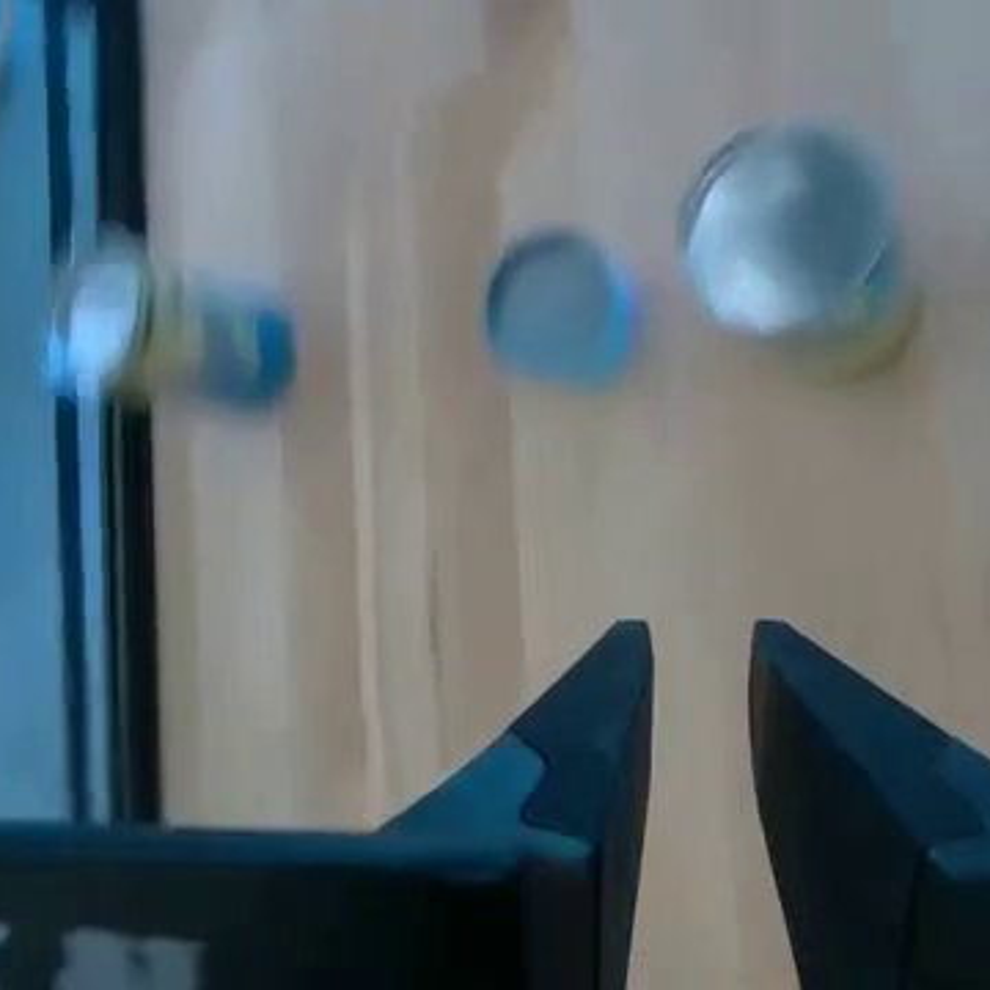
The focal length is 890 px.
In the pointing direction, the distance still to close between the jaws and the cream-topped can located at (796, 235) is 19.2 centimeters.
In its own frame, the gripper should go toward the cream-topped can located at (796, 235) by 4.6 centimeters to the right and 3.9 centimeters up.
